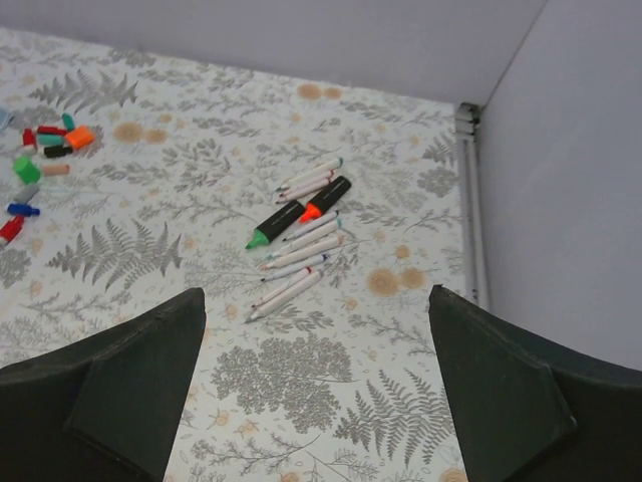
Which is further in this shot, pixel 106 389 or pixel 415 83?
pixel 415 83

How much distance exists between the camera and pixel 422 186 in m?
0.59

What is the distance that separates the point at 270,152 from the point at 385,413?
389mm

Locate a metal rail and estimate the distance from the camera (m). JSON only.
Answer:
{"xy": [469, 200], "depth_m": 0.597}

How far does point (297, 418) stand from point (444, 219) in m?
0.33

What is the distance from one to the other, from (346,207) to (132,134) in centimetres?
33.3

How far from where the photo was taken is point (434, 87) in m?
0.67

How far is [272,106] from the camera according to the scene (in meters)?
0.63

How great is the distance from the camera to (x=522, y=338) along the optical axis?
0.09 m

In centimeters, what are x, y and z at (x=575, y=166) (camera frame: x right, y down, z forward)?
(27.2, -8.5, 41.8)

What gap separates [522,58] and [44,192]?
2.297 ft

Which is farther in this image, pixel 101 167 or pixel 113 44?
pixel 113 44

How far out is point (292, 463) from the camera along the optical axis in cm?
39.8

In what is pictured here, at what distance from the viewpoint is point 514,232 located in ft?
1.69

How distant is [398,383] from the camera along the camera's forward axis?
1.472ft

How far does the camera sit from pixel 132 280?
47.1 centimetres

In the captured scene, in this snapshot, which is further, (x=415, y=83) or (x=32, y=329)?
(x=415, y=83)

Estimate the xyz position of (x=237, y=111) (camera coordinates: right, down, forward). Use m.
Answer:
(-0.133, -0.211, 0.621)
